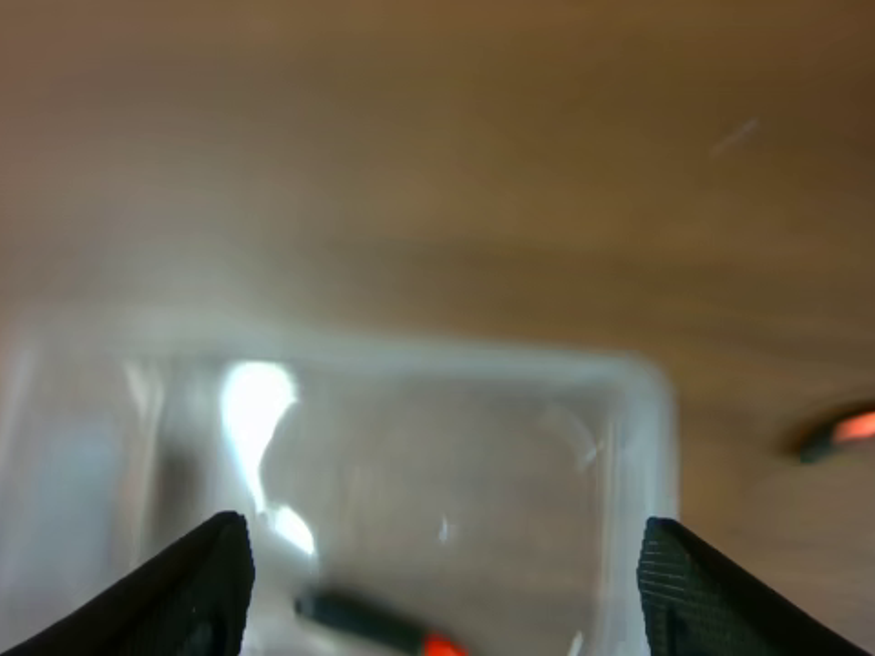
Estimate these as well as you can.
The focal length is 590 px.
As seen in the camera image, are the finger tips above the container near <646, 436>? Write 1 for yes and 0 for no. 0
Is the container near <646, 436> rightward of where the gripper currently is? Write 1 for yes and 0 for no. 1
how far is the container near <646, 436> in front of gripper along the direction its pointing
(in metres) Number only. 0.197
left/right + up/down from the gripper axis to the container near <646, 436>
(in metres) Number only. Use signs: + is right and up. (0.109, -0.118)
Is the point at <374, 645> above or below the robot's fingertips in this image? below
